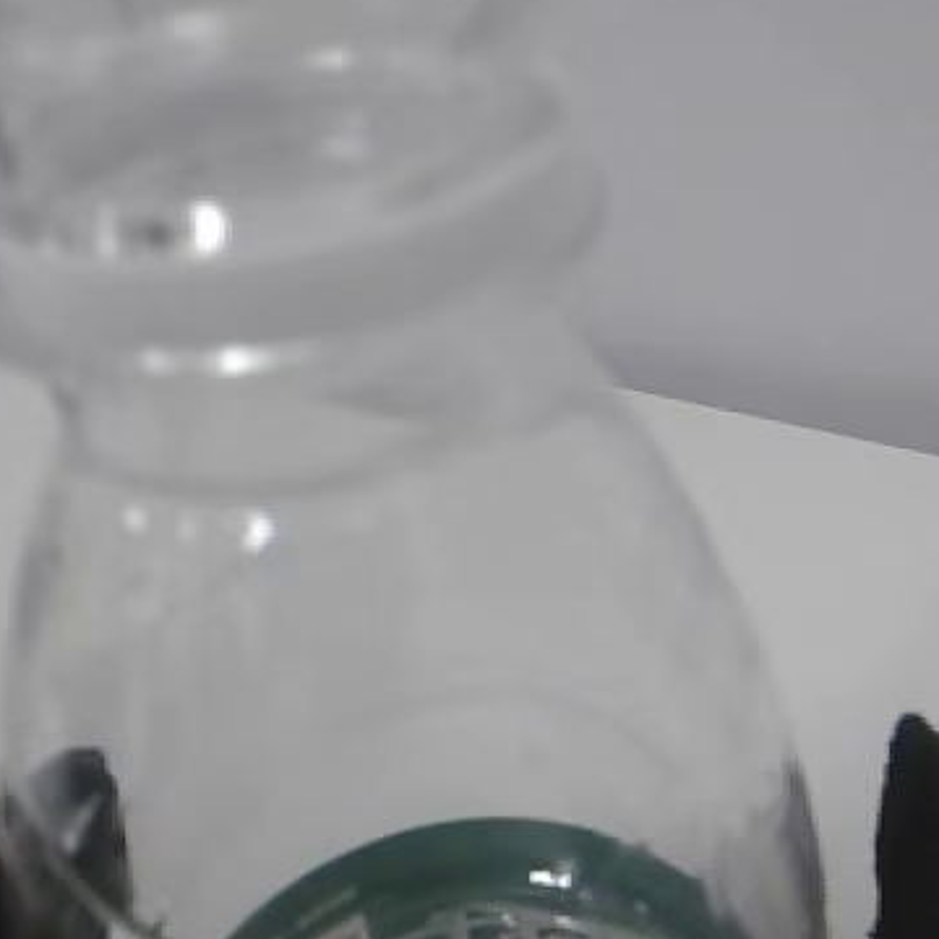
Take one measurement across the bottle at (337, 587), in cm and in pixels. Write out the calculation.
True span: about 17.1 cm
Edge pixels: (16, 620), (709, 550)
Span in the image = sqrt((709 - 16)^2 + (620 - 550)^2) = 697 px
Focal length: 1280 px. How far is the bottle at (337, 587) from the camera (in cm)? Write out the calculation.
Distance = focal length * true span / span in the image = 1280 * 17.1 / 697 = 31.4 cm
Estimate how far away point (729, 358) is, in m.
0.380
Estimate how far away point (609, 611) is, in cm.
30.3
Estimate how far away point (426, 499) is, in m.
0.348
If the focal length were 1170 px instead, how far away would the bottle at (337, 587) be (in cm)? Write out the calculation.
Distance = focal length * true span / span in the image = 1170 * 17.1 / 697 = 28.7 cm
